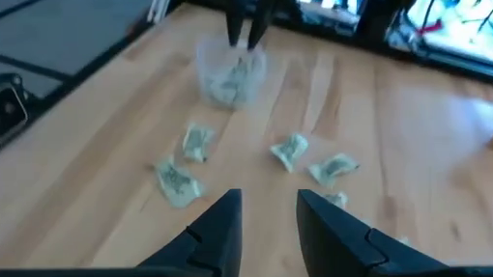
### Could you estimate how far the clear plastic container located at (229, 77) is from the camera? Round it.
About 37 centimeters.

